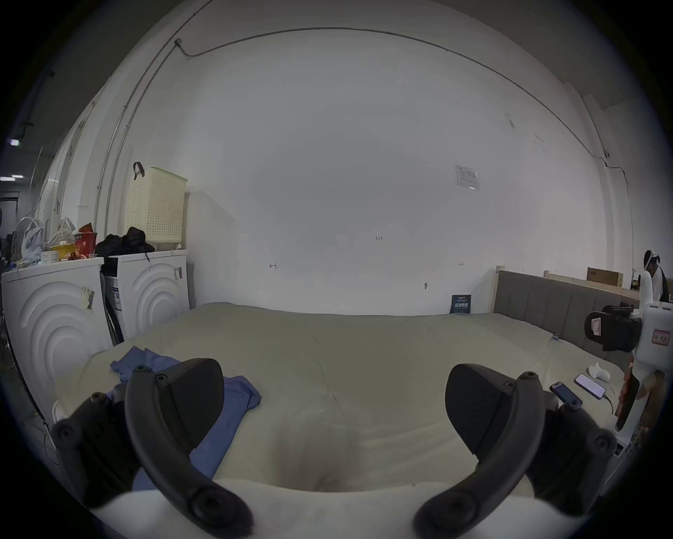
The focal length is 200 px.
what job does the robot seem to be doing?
it looks set up to handle or fold the blue clothing on the bed, though it isn't holding it yet.
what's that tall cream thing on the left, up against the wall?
a woven-looking basket or hamper
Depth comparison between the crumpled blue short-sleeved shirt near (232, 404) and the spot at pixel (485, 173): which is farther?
the spot at pixel (485, 173)
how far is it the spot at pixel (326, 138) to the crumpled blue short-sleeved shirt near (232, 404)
1405 millimeters
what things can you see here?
a bed with a greenish sheet, a crumpled blue garment, two white machines with round fronts, a cream basket, a grey headboard, a couple of phones and black gripper parts.
